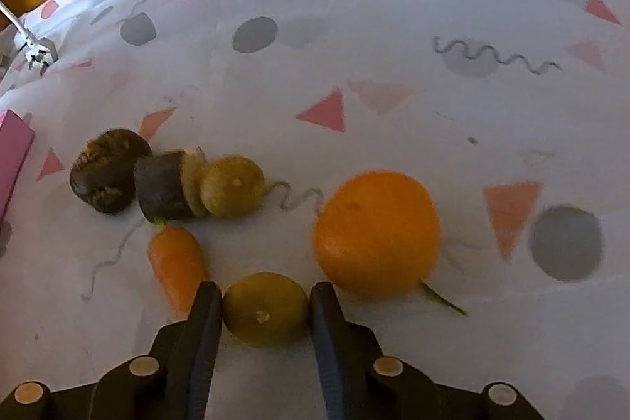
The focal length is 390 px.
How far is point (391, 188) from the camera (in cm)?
11.1
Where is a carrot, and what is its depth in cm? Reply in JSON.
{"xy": [177, 260], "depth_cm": 13.9}
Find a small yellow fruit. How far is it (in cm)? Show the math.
Location: (267, 307)
Edge pixels: (263, 272), (269, 346)
Size in the image = sqrt((269 - 263)^2 + (346 - 272)^2) = 74 px
Actual size: about 2.2 cm
Distance = focal length * actual size / size in the image = 390 * 2.2 / 74 = 11.6 cm
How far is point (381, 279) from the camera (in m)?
0.106
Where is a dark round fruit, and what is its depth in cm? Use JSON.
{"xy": [103, 169], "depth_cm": 17.8}
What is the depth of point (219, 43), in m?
0.236
